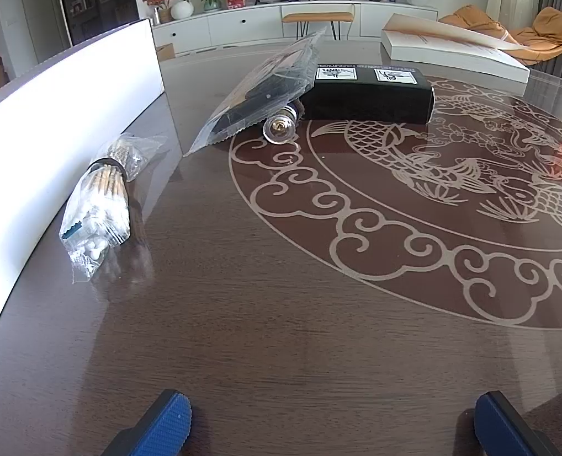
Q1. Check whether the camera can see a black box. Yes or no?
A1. Yes.

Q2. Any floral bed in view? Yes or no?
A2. No.

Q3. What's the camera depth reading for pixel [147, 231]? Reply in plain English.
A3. Roughly 18.5 centimeters.

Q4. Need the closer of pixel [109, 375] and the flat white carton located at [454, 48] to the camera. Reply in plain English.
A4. Pixel [109, 375] is nearer the lens.

